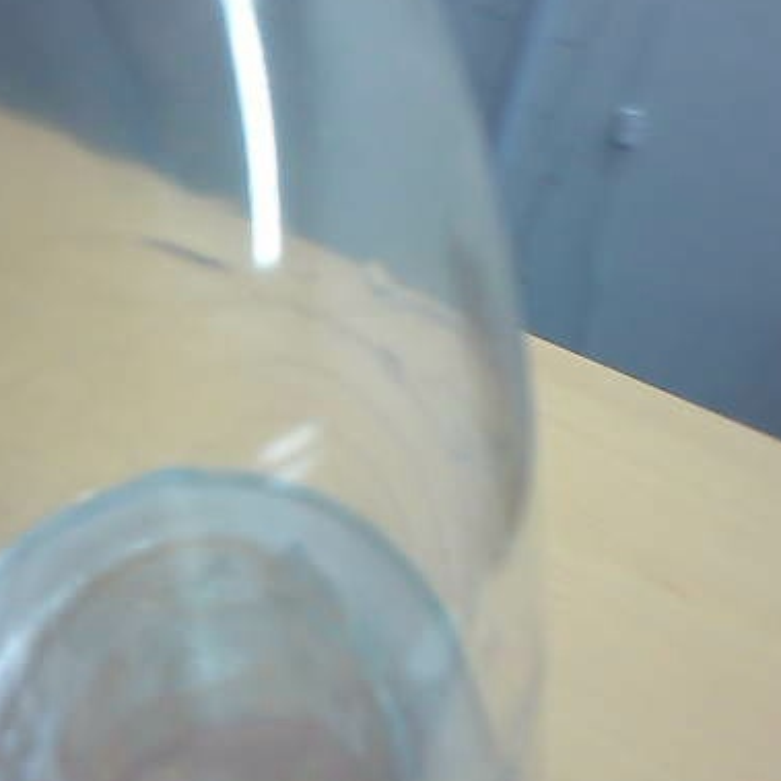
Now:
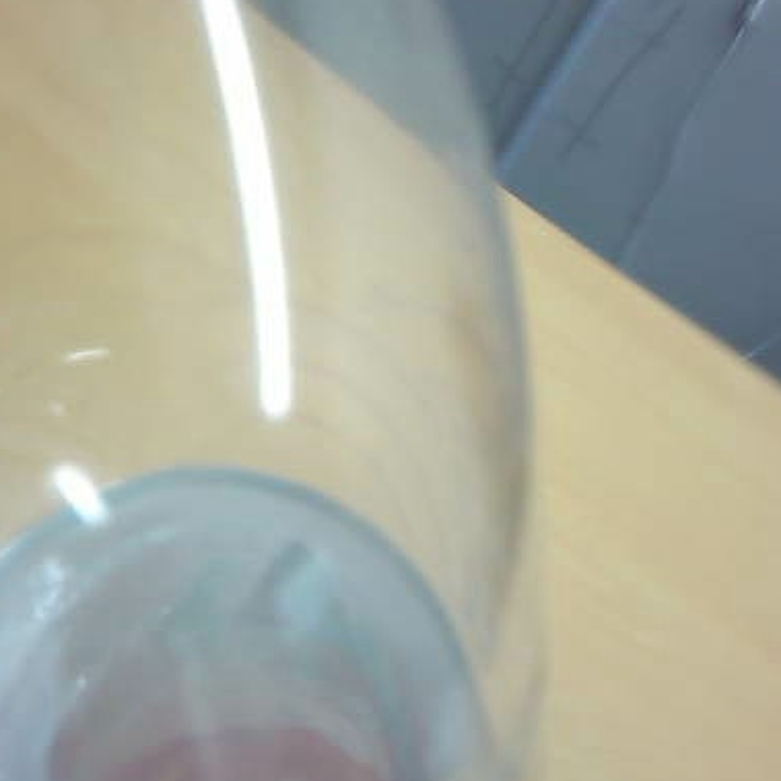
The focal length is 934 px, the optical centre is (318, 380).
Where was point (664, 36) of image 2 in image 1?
[555, 172]
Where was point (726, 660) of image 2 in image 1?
[620, 581]
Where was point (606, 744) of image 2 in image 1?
[511, 648]
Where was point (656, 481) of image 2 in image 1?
[544, 460]
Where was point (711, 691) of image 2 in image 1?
[608, 604]
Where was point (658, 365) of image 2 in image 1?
[540, 380]
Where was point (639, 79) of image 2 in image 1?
[543, 213]
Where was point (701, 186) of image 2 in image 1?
[623, 295]
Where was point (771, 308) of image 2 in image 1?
[718, 393]
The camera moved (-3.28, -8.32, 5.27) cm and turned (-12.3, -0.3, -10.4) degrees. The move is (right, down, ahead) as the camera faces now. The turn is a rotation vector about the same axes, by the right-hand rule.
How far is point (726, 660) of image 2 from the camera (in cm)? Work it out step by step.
Match in image 1: (620, 581)
Lens distortion: small
Corrected for the turn = (620, 581) rotated by (12.3, 0.3, 10.4) degrees = (594, 429)
Disparity in y = 429 - 660 = -231 px
Pixels from centre = 429 - 380 = 49 px
Depth = (focal length × move down - pixels from centre × move ahead) / disparity = (934 × (-8.32) - 49 × 5.27) / (-231) = (-7770.88 - 258.23) / (-231) = -8029.11 / (-231) = 34.8 cm
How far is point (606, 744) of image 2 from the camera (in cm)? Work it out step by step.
Match in image 1: (511, 648)
Lens distortion: small
Corrected for the turn = (511, 648) rotated by (12.3, 0.3, 10.4) degrees = (476, 471)
Disparity in y = 471 - 744 = -273 px
Pixels from centre = 471 - 380 = 91 px
Depth = (focal length × move down - pixels from centre × move ahead) / disparity = (934 × (-8.32) - 91 × 5.27) / (-273) = (-7770.88 - 479.57) / (-273) = -8250.45 / (-273) = 30.2 cm
